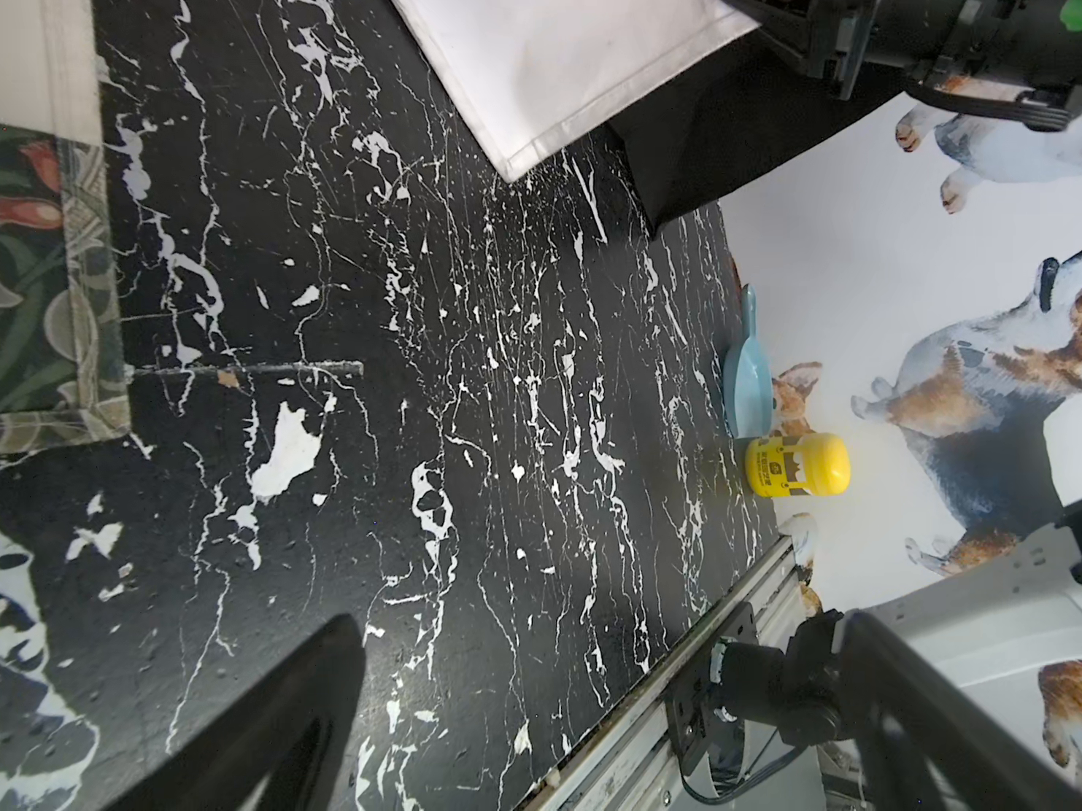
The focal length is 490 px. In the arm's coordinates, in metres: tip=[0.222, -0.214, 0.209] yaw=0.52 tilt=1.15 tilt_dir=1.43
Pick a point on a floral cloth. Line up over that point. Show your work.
Floral cloth: pixel (23, 386)
Going straight down, the gripper lands at: (229, 589)
Gap right in the picture ≈ -0.075 m
Gap up in the picture ≈ 0.062 m
Picture right, in the arm's axes = (cos(yaw), sin(yaw)) = (cos(0.52), sin(0.52)) = (0.868, 0.497)
Picture up, in the arm's axes = (-sin(yaw), cos(yaw)) = (-0.497, 0.868)
Move = gap right × picture right + gap up × picture up = -0.075 × (0.868, 0.497) + 0.062 × (-0.497, 0.868) = (-0.096, 0.017) m
New position = tip + move = (0.222, -0.214) + (-0.096, 0.017) = (0.126, -0.197) m
Distance to move = √((-0.096)² + 0.017²) = 0.097 m
Lined up before moving (within 0.02 m)? 0.097 ≥ 0.02, so no
